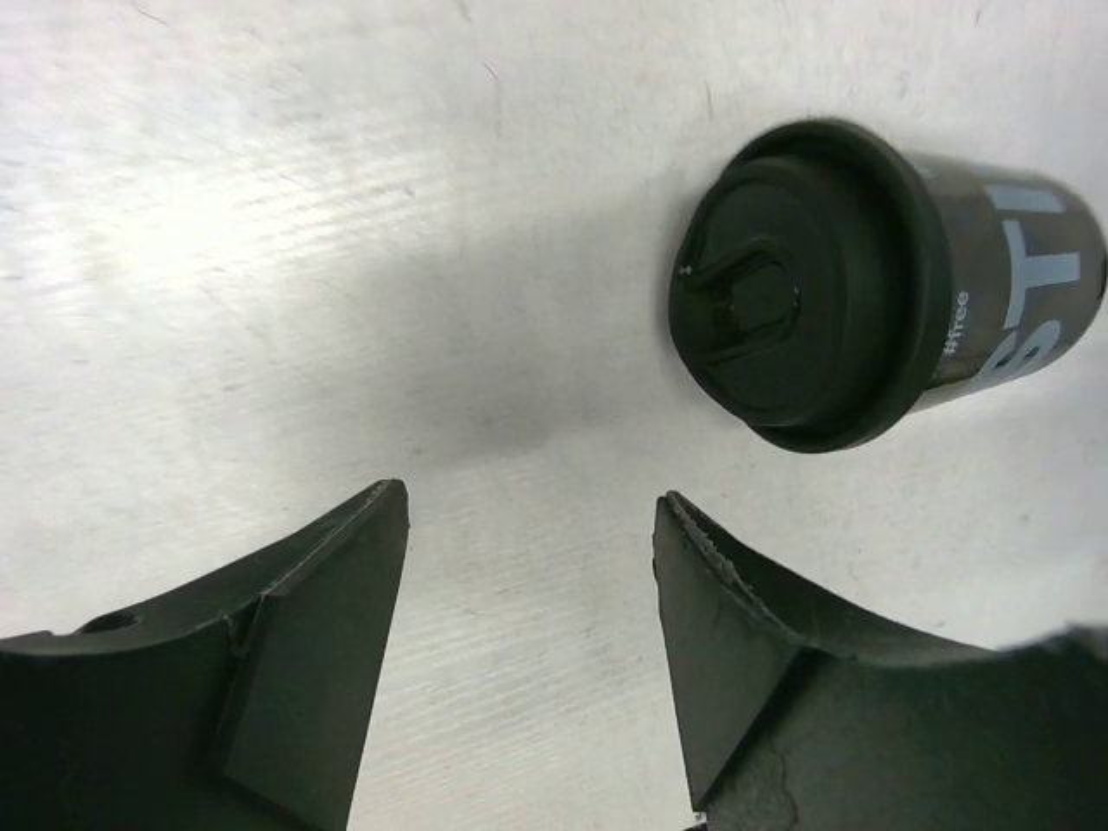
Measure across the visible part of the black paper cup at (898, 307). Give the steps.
True size ~ 11.4 cm
Opposite edges: (681, 248), (1062, 352)
Apparent size = sqrt((1062 - 681)**2 + (352 - 248)**2) = 395 px
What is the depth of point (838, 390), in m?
0.17
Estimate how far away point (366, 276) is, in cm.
20.9
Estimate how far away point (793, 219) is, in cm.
16.9
